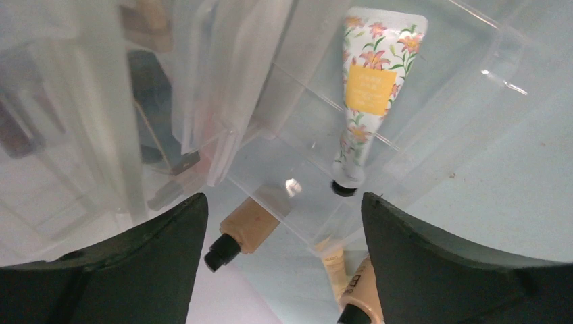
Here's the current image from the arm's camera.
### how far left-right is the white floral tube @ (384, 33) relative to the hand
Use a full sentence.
The lateral move that lines the hand up with the white floral tube @ (384, 33) is 0.049 m to the right.

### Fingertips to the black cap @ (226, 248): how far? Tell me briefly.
The black cap @ (226, 248) sits 0.139 m from the gripper's fingertips.

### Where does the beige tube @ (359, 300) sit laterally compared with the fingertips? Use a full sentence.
The side offset from the fingertips to the beige tube @ (359, 300) works out to 0.058 m to the right.

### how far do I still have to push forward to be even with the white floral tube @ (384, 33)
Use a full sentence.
Moving straight along its axis, the tool tip reaches the level of the white floral tube @ (384, 33) after 0.058 m.

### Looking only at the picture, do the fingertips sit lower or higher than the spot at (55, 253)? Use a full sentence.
The fingertips are higher in the picture.

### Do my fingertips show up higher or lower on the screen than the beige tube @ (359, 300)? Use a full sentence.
In the picture, the fingertips appear higher than the beige tube @ (359, 300).

